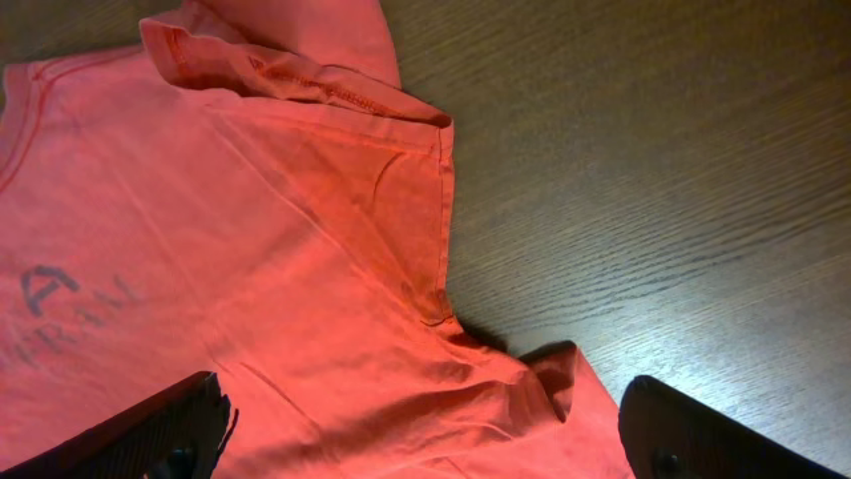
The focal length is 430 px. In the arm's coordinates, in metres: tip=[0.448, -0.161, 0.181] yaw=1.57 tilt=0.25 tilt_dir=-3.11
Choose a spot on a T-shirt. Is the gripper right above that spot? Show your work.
T-shirt: at (226, 159)
Where the gripper would land: (425, 241)
Gap right in the picture ≈ -0.126 m
Gap up in the picture ≈ 0.053 m
Picture right, in the arm's axes = (cos(yaw), sin(yaw)) = (cos(1.57), sin(1.57)) = (0.001, 1.000)
Picture up, in the arm's axes = (-sin(yaw), cos(yaw)) = (-1.000, 0.001)
Move = gap right × picture right + gap up × picture up = -0.126 × (0.001, 1.000) + 0.053 × (-1.000, 0.001) = (-0.053, -0.126) m
Goal = tip + move = (0.448, -0.161) + (-0.053, -0.126) = (0.395, -0.287) m
Distance to move = √((-0.053)² + (-0.126)²) = 0.137 m
Lined up (within 0.02 m)? 0.137 ≥ 0.02, so no
